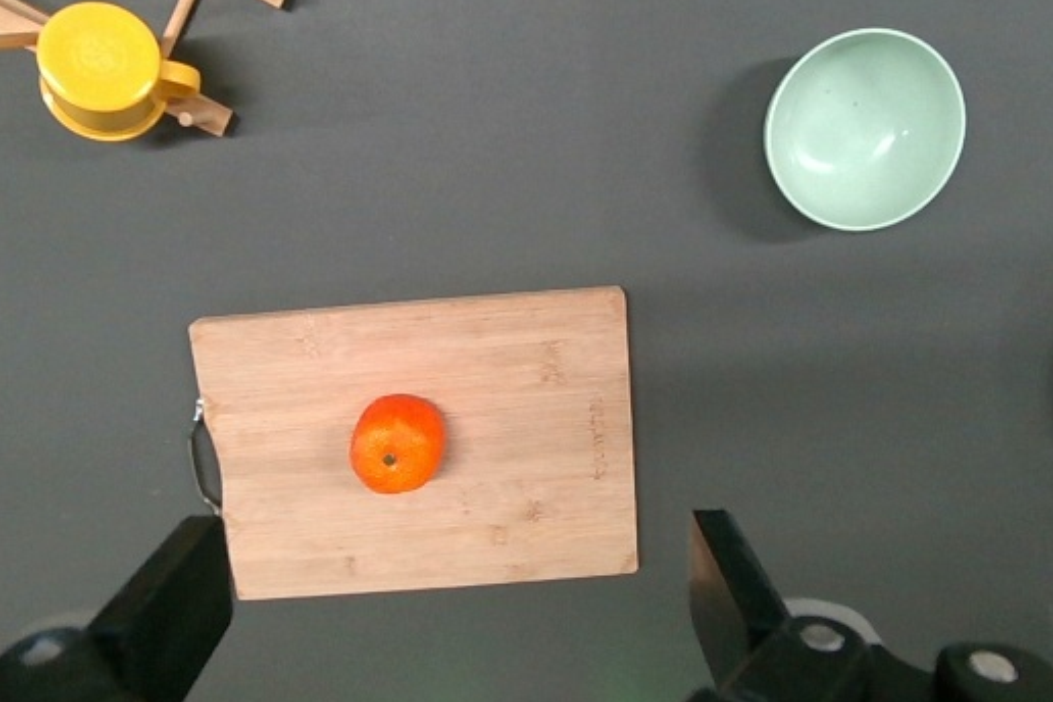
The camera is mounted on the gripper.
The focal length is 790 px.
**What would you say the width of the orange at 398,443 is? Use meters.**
0.069

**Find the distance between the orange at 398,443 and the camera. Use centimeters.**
56.1

